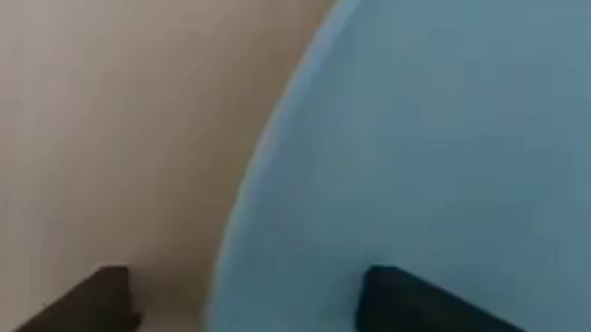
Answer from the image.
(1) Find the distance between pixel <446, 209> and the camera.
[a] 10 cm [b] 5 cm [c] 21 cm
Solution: a
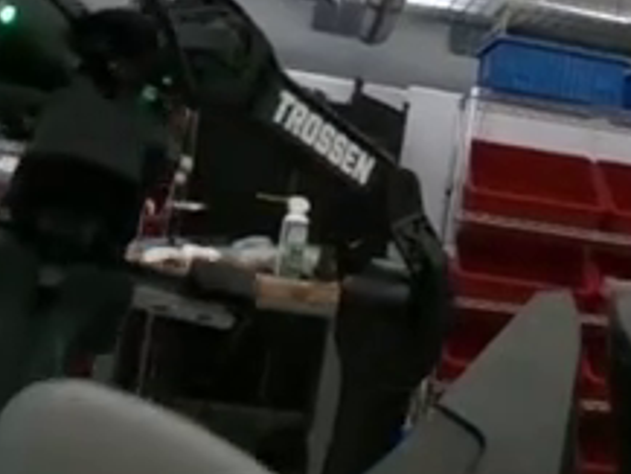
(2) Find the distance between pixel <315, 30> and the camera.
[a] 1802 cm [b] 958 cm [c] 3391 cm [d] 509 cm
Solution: d
